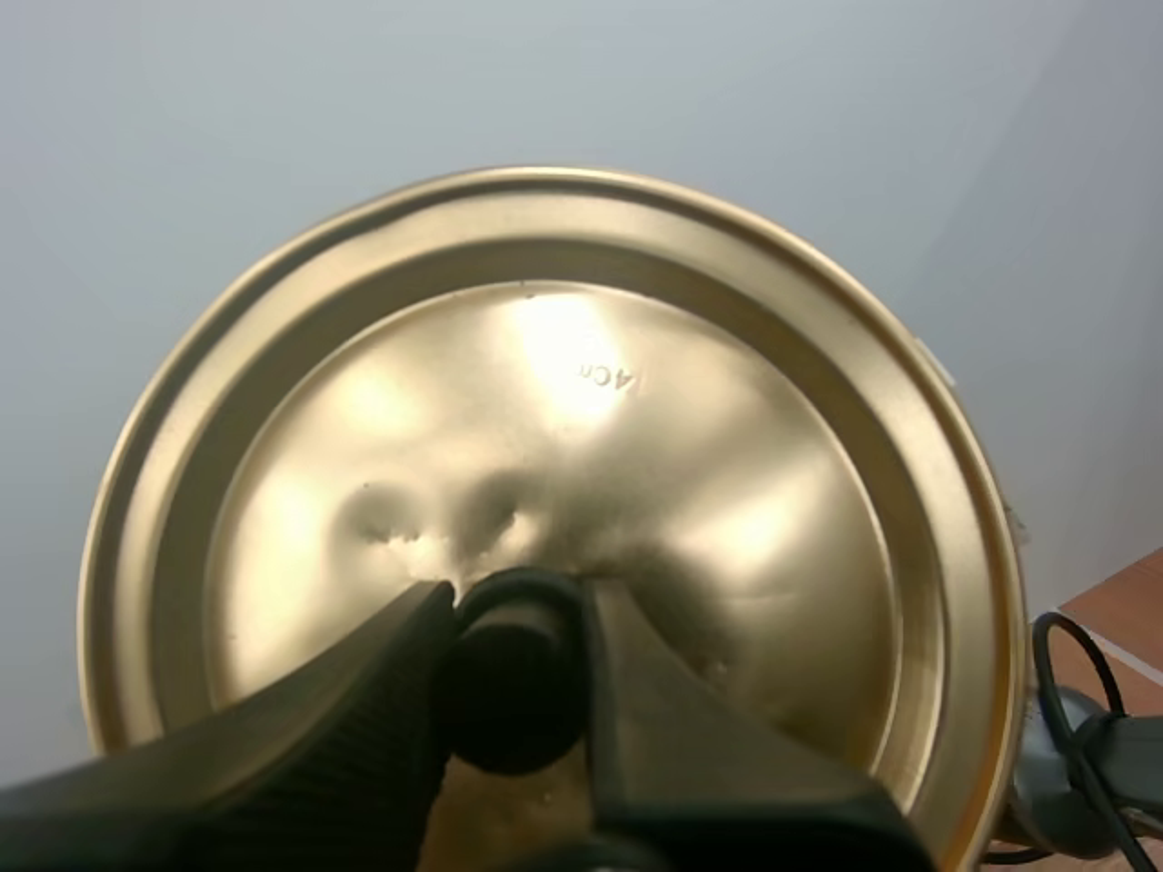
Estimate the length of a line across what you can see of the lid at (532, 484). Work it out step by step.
Actual size ≈ 16.7 cm
Edge pixels: (125, 428), (1012, 551)
Size in the image = √((1012 − 125)² + (551 − 428)²) = 895 px
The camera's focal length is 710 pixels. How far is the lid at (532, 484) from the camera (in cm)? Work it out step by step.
Distance from the camera = focal length × actual size / size in the image = 710 × 16.7 / 895 = 13.2 cm
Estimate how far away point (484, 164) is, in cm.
41.2
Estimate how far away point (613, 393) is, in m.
0.139
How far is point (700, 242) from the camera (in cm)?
13.1
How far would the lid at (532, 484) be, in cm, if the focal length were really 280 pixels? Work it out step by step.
Distance from the camera = focal length × actual size / size in the image = 280 × 16.7 / 895 = 5.2 cm
